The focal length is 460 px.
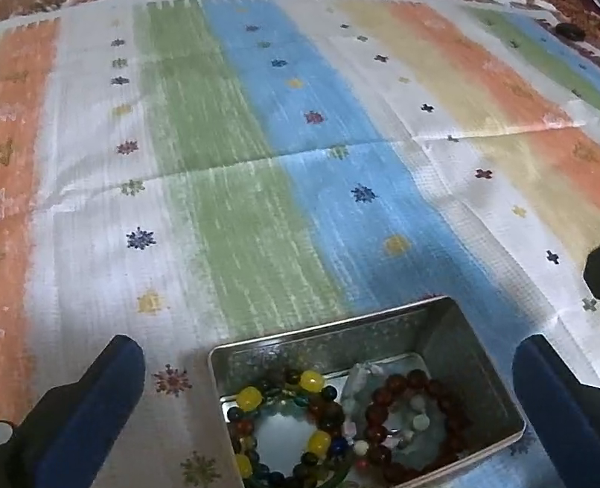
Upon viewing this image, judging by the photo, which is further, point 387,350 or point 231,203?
point 231,203

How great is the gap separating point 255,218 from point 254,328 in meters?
0.10

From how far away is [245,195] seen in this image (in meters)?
0.38

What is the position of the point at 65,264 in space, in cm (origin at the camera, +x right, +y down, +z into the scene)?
(-17.3, 1.7, 30.5)

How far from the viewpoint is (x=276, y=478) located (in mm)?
230

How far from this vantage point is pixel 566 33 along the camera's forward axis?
838 millimetres

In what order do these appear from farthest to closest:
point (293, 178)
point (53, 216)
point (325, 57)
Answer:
point (325, 57) → point (293, 178) → point (53, 216)

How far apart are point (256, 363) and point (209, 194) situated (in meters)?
0.18

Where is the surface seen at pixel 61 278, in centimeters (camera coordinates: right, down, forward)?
(-17.1, 2.7, 29.7)

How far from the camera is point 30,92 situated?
43.8cm

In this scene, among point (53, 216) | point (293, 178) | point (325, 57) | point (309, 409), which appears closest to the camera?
point (309, 409)

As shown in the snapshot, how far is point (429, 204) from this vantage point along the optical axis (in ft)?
1.30

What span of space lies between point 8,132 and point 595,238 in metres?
0.60

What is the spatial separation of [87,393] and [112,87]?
1.495 feet

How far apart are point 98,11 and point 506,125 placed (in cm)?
60.6

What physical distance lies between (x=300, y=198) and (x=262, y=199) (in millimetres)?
32

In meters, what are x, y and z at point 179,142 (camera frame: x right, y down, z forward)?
(-0.113, -0.093, 0.411)

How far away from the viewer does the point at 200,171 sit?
389 mm

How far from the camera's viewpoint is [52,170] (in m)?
0.36

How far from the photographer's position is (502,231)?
1.249ft

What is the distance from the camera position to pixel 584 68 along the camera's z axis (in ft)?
2.31

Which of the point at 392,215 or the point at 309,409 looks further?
the point at 392,215

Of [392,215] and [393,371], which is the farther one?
[392,215]
